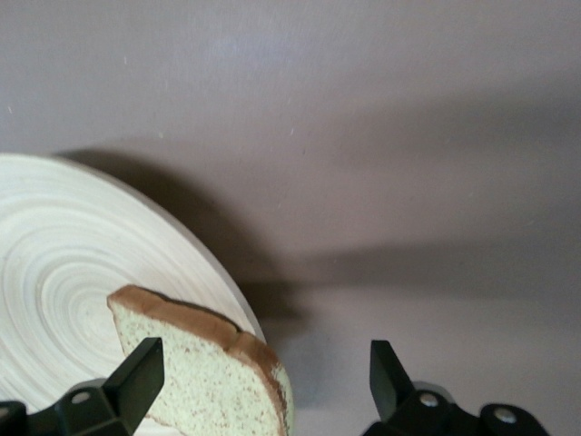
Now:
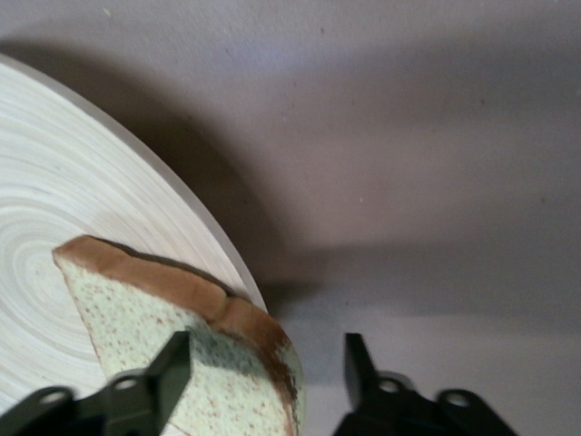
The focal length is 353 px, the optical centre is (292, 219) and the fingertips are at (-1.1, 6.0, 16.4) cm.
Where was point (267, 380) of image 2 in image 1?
[265, 393]
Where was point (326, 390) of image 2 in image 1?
[315, 412]
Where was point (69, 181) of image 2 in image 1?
[125, 246]
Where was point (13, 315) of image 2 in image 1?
[62, 348]
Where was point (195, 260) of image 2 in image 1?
[214, 305]
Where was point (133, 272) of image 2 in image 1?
[169, 313]
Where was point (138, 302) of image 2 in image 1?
[172, 336]
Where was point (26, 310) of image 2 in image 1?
[73, 343]
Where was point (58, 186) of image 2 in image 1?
[115, 249]
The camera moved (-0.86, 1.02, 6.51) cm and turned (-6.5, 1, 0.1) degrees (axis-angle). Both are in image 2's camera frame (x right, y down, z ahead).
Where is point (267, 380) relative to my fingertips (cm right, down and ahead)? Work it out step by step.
In image 1: (265, 393)
Lens distortion: small
Without the rotation = (265, 393) rotated by (6.5, -1, -0.1) degrees = (260, 346)
Disparity in y = 346 − 380 = -34 px
Pixels from centre = 346 − 219 = 127 px
Depth = (focal length × move down − pixels from centre × move ahead) / disparity = (353 × 1.02 − 127 × 6.51) / (-34) = (360.06 − 826.77) / (-34) = -466.71 / (-34) = 13.7 cm
Right of the camera = (x − centre x) × depth / focal length = (267 − 292) × 13.7 / 353 = -1.0 cm
Down from the camera = (y − centre y) × depth / focal length = (380 − 219) × 13.7 / 353 = 6.2 cm
Offset = (right, down, depth) − fingertips = (-1.0, 6.2, 13.7) − (-1.1, 6.0, 16.4) = (0.1, 0.2, -2.7) cm
Would the fingertips close on that exact spot? maybe
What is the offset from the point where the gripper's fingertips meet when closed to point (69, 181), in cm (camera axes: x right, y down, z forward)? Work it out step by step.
In image 1: (125, 246)
Lens distortion: small
Without the rotation = (125, 246) rotated by (6.5, -1, -0.1) degrees = (118, 206)
Disparity in x = 118 − 69 = 49 px
Pixels from centre = 118 − 292 = -174 px
Depth = (focal length × move right − pixels from centre × move ahead) / disparity = (353 × (-0.86) − (-174) × 6.51) / 49 = (-303.58 − (-1132.74)) / 49 = 829.16 / 49 = 16.9 cm
Right of the camera = (x − centre x) × depth / focal length = (69 − 292) × 16.9 / 353 = -10.7 cm
Down from the camera = (y − centre y) × depth / focal length = (181 − 219) × 16.9 / 353 = -1.8 cm
Offset = (right, down, depth) − fingertips = (-10.7, -1.8, 16.9) − (-1.1, 6.0, 16.4) = (-9.6, -7.8, 0.5) cm
Would the fingertips close on that exact spot? no
